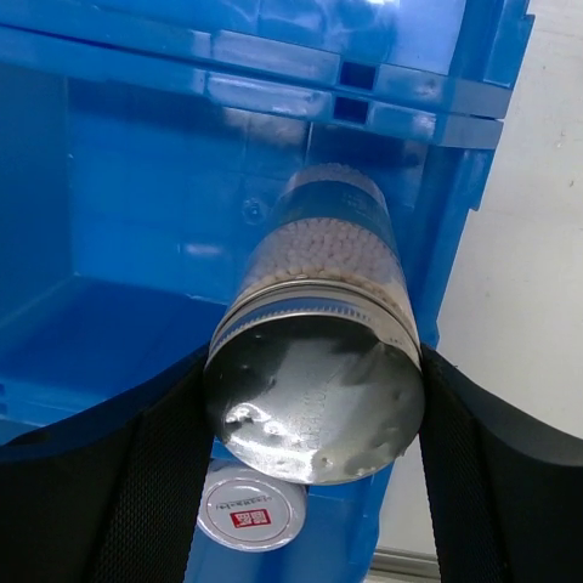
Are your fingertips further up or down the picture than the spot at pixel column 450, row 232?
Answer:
down
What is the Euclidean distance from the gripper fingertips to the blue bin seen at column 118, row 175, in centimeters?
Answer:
19.8 cm
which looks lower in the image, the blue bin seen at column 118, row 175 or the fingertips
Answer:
the fingertips
